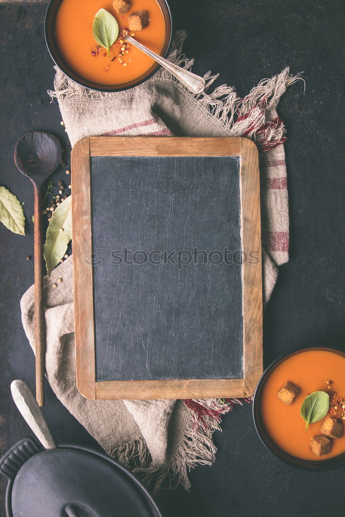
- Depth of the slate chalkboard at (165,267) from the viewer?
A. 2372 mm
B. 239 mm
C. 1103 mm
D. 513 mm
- D.
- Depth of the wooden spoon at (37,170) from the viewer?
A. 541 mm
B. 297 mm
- A.
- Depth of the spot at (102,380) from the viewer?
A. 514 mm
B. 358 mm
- A.
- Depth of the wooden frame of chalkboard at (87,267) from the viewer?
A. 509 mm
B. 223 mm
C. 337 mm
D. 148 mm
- A.
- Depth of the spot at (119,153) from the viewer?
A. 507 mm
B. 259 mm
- A.
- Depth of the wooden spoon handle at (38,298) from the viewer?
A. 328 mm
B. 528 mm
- B.
